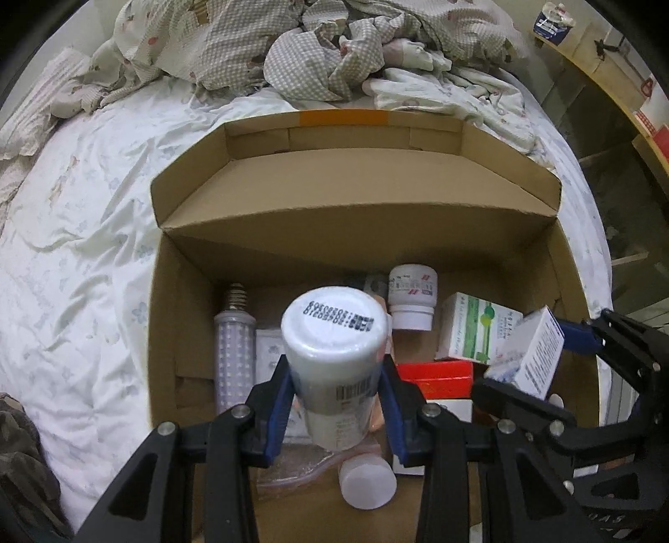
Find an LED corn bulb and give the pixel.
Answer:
(234, 351)

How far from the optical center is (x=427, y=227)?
0.505ft

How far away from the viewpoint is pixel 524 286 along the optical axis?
191mm

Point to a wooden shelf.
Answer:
(619, 75)

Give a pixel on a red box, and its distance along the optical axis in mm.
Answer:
(443, 378), 156 mm

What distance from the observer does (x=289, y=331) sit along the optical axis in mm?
87

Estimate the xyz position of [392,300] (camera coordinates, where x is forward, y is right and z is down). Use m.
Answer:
(0.185, 0.041, 0.006)

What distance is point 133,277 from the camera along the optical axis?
0.203 meters

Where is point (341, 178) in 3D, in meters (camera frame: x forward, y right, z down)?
(0.163, 0.004, -0.077)

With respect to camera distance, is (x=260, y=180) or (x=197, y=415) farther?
(x=260, y=180)

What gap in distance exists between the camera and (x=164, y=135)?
256 millimetres

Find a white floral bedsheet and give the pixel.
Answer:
(75,251)

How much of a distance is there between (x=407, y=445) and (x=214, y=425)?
0.197ft

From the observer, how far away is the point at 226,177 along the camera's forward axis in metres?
0.185

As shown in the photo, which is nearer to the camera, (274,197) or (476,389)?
(476,389)

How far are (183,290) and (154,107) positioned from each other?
1.570 feet

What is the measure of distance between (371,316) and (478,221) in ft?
0.382

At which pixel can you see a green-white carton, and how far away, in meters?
[476, 330], 0.183 meters

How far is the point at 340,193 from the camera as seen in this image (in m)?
0.141

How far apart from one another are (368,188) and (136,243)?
243mm

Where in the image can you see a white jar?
(412, 301)

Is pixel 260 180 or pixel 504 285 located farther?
pixel 504 285

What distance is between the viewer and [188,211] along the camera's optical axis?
133 mm
